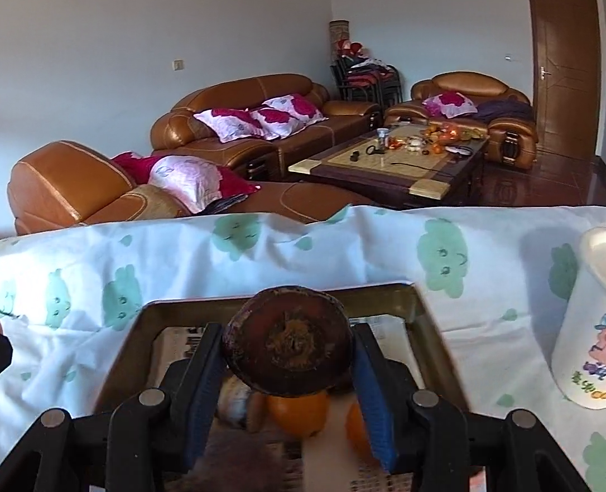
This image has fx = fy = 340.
Prompt: Out of pixel [296, 484] and the open box at [412, 468], which one is the farther away?
Response: Pixel [296, 484]

Prompt: Next: pixel [219, 78] or the dark brown fruit at [288, 341], which is closer to the camera?
Response: The dark brown fruit at [288, 341]

Prompt: Let me know the depth of pixel [341, 10].
Response: About 12.3 feet

Prompt: Which lies at a shorter distance from the camera: pixel [374, 10] or pixel [13, 221]?
Response: Pixel [13, 221]

Prompt: Under 3 feet from the camera, pixel [123, 57]? Answer yes or no.
Response: No

Prompt: Pixel [397, 34]: more than 30 feet from the lens or not? Answer yes or no.
Response: No

Prompt: The open box at [412, 468] to the dark brown fruit at [288, 341], how far?
Response: About 0.2 feet

